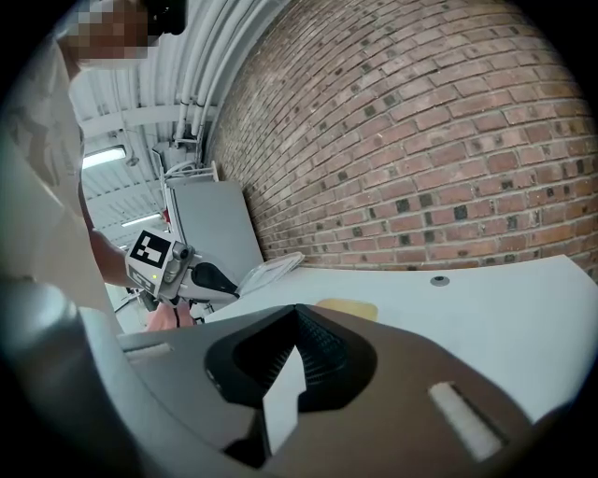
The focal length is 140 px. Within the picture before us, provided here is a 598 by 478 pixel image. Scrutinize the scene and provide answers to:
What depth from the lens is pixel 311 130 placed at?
0.55 m

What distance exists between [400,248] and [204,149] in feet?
9.34

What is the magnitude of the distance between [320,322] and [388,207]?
1.619 feet

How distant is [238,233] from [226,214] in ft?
0.55

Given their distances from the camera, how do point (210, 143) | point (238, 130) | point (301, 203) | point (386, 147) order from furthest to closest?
point (210, 143) → point (238, 130) → point (301, 203) → point (386, 147)

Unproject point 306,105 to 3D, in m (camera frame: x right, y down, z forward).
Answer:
(0.031, -0.614, 0.515)

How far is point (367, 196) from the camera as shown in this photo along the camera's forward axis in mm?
480

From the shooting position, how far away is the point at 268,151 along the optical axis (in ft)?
2.59

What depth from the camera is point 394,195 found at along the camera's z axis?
41.1cm

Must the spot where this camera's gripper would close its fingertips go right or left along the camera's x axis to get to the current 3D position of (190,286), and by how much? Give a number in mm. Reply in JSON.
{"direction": "left", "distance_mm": 174}

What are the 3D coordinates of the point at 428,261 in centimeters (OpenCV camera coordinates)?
(44.0, 8.7, 37.8)

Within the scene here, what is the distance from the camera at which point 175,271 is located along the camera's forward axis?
0.18 m

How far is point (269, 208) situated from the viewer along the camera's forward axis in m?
0.95

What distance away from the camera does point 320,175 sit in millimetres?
594

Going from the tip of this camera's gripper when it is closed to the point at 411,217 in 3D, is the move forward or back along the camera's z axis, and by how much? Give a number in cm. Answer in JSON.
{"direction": "forward", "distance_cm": 28.4}

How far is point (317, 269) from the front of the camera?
77.5 cm

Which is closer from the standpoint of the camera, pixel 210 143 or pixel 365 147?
pixel 365 147

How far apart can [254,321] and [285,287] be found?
62.4 cm

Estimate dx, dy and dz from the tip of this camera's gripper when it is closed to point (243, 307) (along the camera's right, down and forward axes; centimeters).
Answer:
(-24.1, 26.3, 45.7)

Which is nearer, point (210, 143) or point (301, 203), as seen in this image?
point (301, 203)

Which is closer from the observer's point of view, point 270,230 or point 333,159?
point 333,159

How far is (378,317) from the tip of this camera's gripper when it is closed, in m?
0.31

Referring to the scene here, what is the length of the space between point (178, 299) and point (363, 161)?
24.98 inches

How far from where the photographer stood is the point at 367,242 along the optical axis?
533mm

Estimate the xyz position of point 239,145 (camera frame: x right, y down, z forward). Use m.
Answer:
(-0.505, -0.775, 1.021)

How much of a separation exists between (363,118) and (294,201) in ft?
1.65

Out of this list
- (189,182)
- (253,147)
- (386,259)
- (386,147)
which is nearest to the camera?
(386,147)
